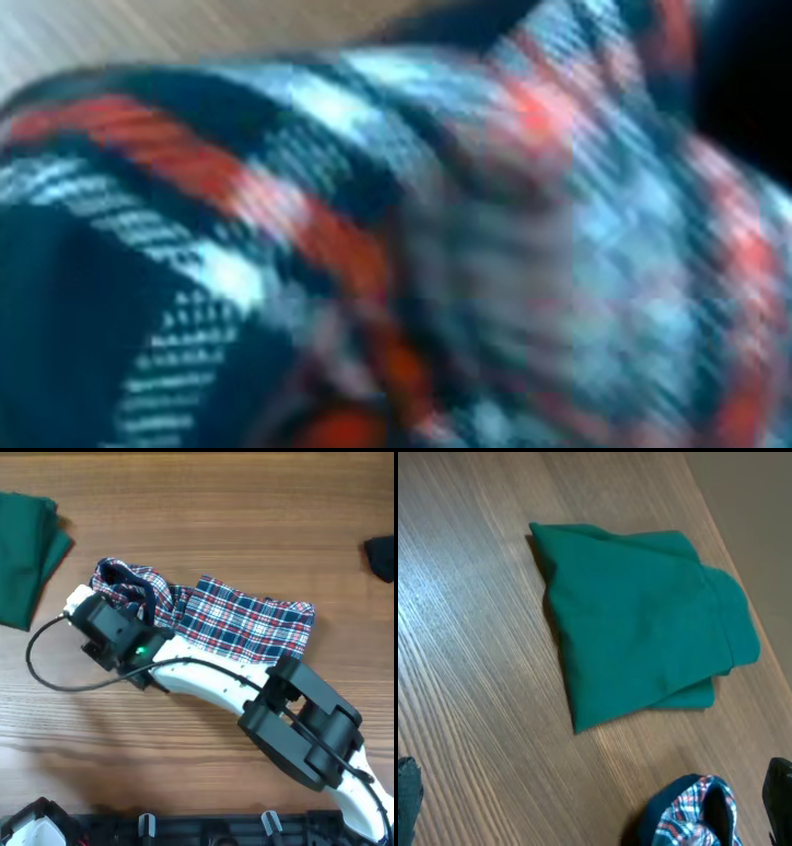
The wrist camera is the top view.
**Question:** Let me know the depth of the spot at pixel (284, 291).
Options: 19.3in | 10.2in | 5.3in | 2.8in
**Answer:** 2.8in

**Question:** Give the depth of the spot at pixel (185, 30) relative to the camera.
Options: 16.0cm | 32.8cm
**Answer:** 16.0cm

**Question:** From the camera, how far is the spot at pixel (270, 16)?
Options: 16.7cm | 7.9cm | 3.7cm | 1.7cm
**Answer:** 16.7cm

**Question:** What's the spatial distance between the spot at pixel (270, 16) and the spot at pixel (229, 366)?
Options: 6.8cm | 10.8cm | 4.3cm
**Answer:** 10.8cm

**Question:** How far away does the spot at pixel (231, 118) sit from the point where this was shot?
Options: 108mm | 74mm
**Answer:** 74mm

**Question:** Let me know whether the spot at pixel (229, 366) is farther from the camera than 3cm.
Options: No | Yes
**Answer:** Yes

